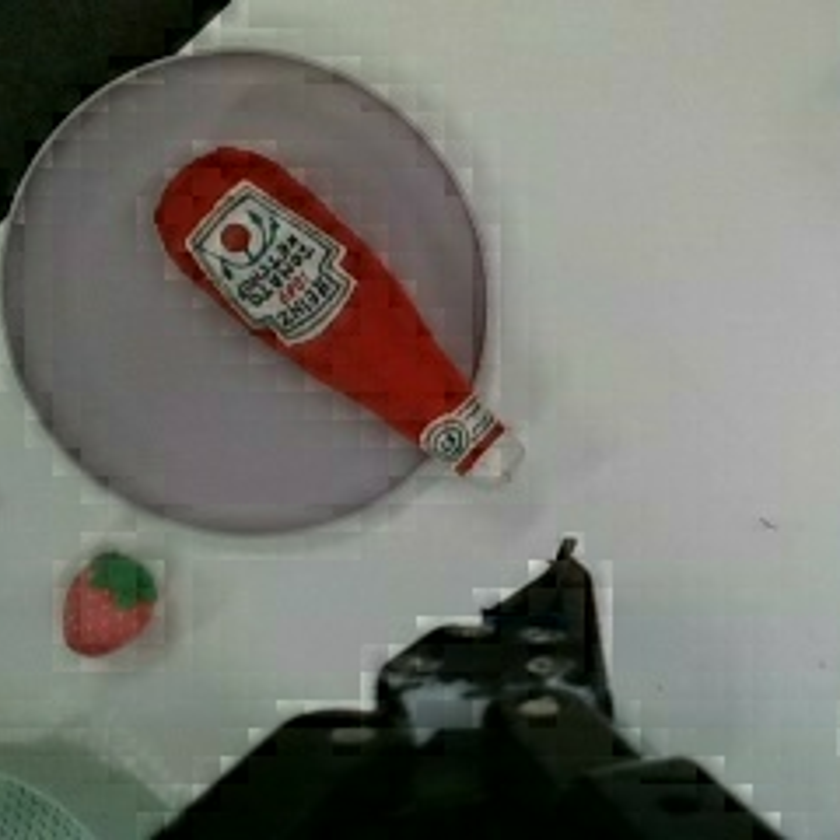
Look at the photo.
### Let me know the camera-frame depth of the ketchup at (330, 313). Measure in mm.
It's 496 mm away.

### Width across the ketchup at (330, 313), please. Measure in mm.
I'd put it at 59 mm.

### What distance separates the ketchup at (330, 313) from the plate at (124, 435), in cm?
Approximately 13.1 cm.

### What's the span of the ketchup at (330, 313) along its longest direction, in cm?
20.5 cm or so.

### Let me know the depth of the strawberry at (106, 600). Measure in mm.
About 526 mm.

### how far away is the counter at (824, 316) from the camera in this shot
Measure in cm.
Maybe 55.2 cm.

